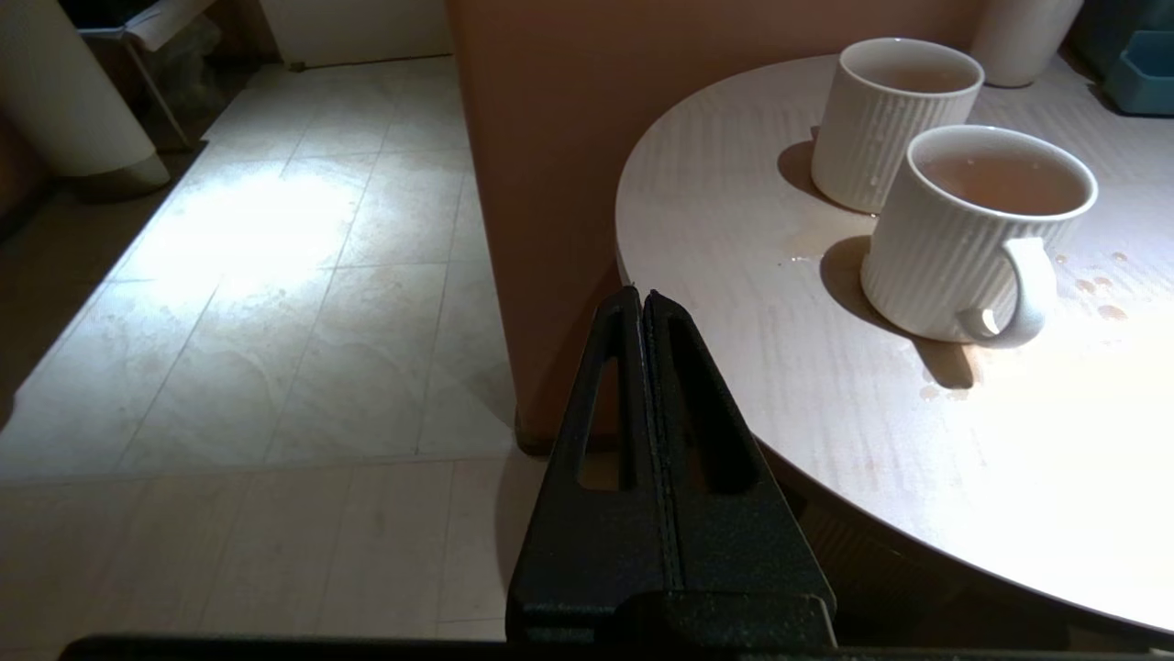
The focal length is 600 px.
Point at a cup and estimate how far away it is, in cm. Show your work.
Location: (992, 191)
Endpoints: (935, 339), (1017, 132)
Apparent span = √((1017 − 935)² + (339 − 132)²) = 223 px
Actual span ≈ 12.5 cm
Depth = focal length × actual span / apparent span = 600 × 12.5 / 223 = 33.6 cm
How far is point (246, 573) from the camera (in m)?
1.06
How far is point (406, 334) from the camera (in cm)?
143.8
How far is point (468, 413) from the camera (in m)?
1.27
